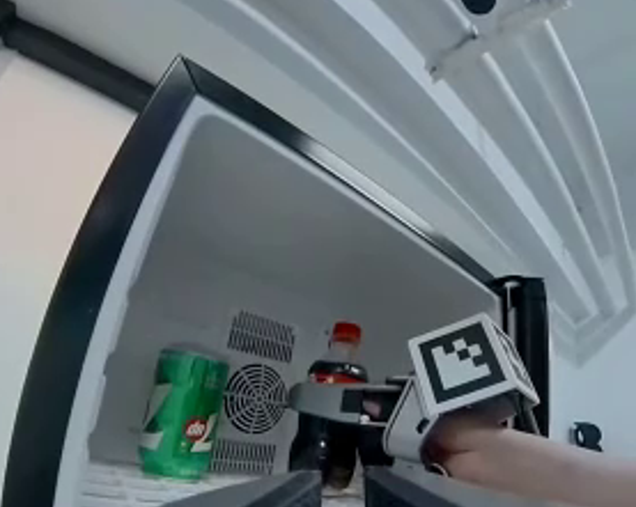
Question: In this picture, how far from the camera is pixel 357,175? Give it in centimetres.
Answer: 26.4

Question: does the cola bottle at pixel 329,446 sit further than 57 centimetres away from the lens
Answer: No

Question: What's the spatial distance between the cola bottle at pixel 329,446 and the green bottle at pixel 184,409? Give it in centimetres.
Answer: 12.7

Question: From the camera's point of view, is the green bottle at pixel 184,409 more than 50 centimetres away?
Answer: No

